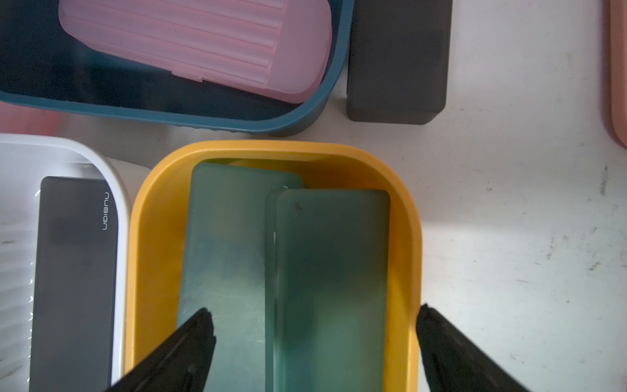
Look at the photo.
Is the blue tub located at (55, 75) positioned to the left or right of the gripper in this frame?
Left!
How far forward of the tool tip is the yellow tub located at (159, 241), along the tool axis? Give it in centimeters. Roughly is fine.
5 cm along the approach axis.
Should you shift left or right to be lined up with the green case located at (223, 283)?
Left, I think.
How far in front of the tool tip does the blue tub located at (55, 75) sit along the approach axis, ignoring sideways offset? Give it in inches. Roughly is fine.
That'd be 5 in.
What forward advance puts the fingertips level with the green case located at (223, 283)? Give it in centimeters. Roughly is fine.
Around 3 cm forward.
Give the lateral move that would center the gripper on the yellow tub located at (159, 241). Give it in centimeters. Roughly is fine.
10 cm to the left.
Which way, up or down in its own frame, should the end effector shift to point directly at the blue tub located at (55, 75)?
You'd move up.
